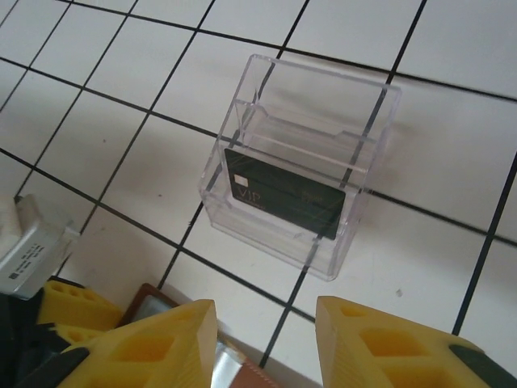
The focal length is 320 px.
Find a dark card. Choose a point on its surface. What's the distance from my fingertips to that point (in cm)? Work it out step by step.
Where the fingertips would meet: pixel (265, 315), depth ≈ 9.3 cm
Dark card: pixel (309, 204), depth ≈ 20.5 cm
Forward = object depth − fingertip depth = 20.5 − 9.3 = 11.2 cm
Right of the fingertips ≈ 3.1 cm
Down from the fingertips ≈ -3.0 cm
Distance = √(forward² + right² + down²) = √(11.2² + 3.1² + (-3.0)²) = 12.0 cm
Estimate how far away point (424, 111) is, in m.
0.240
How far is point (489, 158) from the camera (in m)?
0.218
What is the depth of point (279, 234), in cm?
24.1
